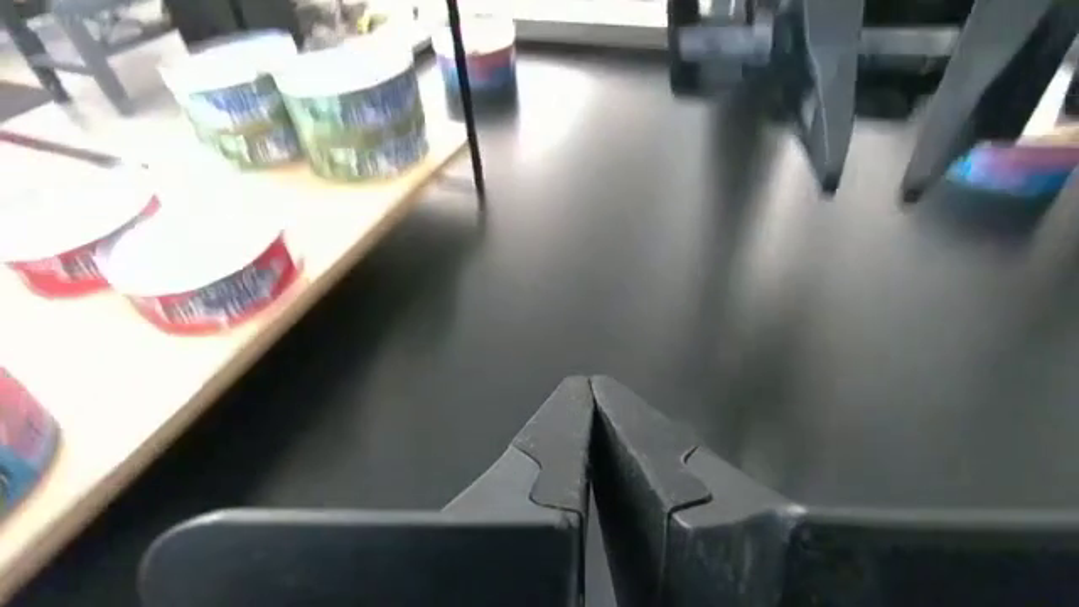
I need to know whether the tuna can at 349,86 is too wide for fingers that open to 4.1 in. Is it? no
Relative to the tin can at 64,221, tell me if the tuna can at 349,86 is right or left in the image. right
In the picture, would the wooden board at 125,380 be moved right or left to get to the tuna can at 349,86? right
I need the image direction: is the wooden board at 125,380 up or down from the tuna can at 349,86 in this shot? down
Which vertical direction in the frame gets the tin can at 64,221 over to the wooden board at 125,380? down
